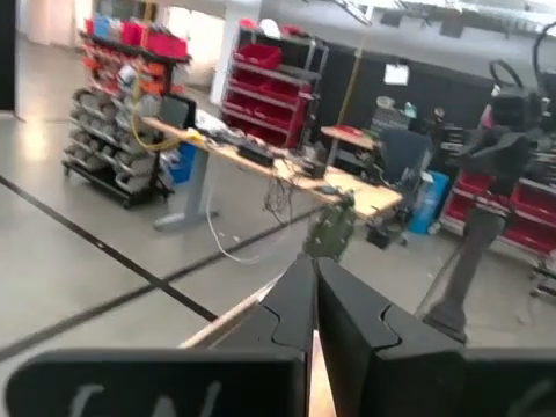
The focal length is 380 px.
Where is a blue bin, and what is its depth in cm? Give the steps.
Location: (423, 218)
Endpoints: (418, 233), (441, 173)
Apparent size = √((441 − 418)² + (233 − 173)²) = 64 px
True size ≈ 82.9 cm
Depth = focal length × true size ÷ apparent size = 380 × 82.9 ÷ 64 = 492.2 cm
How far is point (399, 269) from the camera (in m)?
3.616
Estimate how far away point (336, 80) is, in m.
5.881
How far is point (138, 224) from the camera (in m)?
3.176
